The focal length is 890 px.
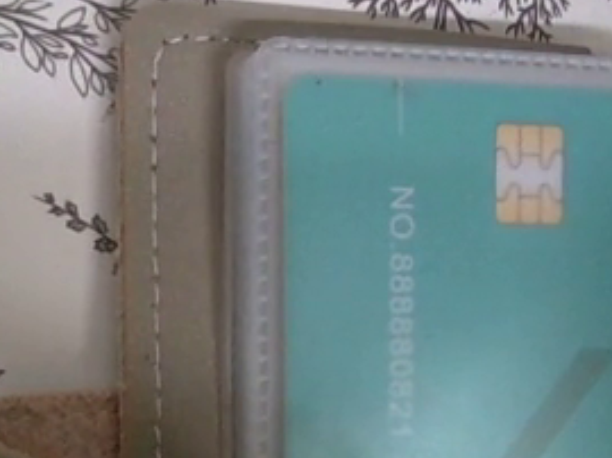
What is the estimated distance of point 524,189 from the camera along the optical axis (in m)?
0.099

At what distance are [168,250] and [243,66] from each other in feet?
0.069

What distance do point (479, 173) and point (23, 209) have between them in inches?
1.92

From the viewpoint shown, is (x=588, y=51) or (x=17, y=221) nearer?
(x=17, y=221)

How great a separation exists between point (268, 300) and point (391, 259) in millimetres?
14

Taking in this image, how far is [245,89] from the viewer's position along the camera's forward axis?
0.308 ft

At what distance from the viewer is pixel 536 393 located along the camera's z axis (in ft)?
0.323

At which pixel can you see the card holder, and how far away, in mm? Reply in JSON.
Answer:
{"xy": [175, 230], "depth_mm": 96}

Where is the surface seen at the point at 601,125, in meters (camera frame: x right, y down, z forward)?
(0.033, -0.011, 0.103)

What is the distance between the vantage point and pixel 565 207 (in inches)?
3.96

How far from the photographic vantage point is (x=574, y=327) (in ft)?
0.328

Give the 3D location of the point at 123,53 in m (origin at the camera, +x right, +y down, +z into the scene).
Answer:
(-0.020, -0.019, 0.097)

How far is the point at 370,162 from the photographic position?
0.094m

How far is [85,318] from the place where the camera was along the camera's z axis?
0.305 ft

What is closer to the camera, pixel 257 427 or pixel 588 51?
pixel 257 427

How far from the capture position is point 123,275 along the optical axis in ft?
0.309
